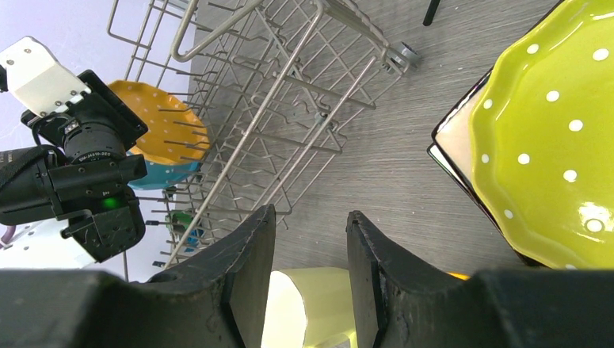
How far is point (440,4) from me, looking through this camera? 0.351 m or so.
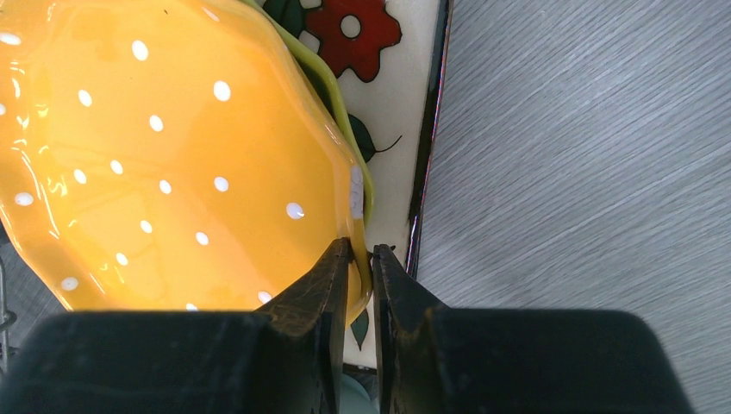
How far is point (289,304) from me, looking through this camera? 0.084 m or so.
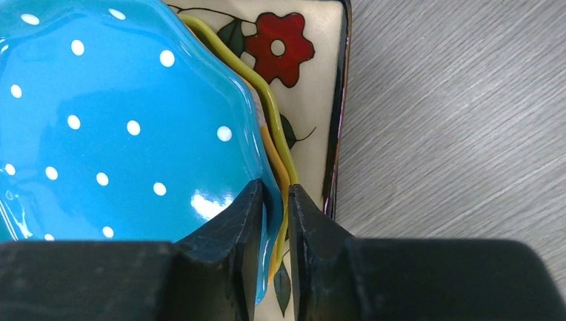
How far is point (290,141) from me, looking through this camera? 0.181 m or so.
